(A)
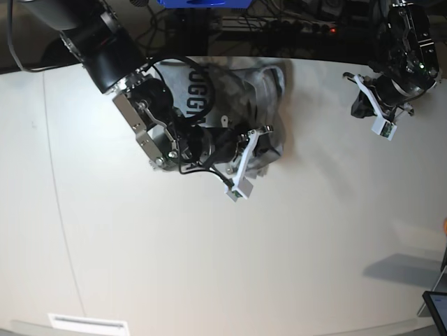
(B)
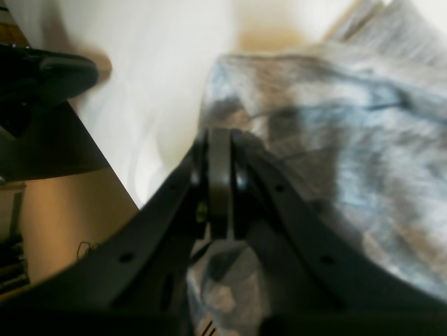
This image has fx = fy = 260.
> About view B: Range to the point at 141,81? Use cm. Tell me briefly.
Looks like 23.6 centimeters.
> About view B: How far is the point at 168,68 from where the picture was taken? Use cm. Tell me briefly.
21.1 centimeters from the camera.
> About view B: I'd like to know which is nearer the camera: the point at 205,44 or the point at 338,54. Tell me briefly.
Closer: the point at 338,54
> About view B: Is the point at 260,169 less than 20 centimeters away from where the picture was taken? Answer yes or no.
Yes.
